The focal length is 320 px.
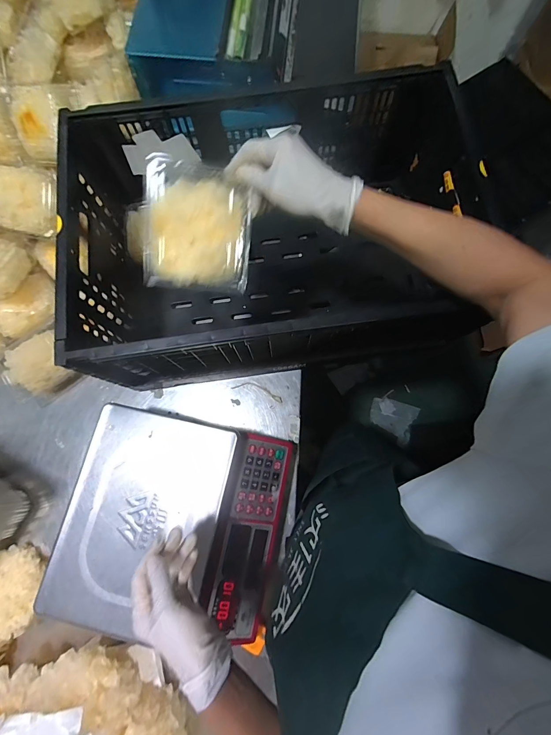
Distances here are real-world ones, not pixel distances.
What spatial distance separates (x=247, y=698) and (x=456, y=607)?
271 millimetres

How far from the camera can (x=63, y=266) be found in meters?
0.419

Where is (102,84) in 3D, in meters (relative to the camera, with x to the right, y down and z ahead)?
(-0.316, -0.517, 0.583)

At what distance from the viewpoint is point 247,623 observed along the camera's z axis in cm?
47.5

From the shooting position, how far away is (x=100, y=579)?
1.453ft

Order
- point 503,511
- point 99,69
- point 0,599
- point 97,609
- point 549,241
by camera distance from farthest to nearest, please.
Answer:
point 549,241 → point 99,69 → point 0,599 → point 97,609 → point 503,511

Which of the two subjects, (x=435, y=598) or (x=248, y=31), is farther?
(x=248, y=31)

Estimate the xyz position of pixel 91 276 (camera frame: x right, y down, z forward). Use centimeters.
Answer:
(-28.0, -13.7, 48.4)

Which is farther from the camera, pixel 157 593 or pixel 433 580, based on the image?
pixel 157 593

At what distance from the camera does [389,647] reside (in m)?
0.209

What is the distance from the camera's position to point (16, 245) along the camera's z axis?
593 mm

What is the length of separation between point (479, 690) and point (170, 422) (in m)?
0.430

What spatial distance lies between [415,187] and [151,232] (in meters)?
0.511

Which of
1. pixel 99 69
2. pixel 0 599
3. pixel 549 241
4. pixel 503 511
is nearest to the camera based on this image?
pixel 503 511

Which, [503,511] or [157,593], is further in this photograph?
[157,593]

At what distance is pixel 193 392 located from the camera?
62.0cm

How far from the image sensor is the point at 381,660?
21.0 centimetres

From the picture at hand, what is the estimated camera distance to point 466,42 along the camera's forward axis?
1205mm

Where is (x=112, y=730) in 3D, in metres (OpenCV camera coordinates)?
(-0.210, 0.467, 0.411)

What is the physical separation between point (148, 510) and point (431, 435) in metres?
1.166

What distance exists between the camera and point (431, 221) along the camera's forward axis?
0.313 metres

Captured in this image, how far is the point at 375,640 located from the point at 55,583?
442mm

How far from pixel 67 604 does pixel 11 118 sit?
76.2 cm
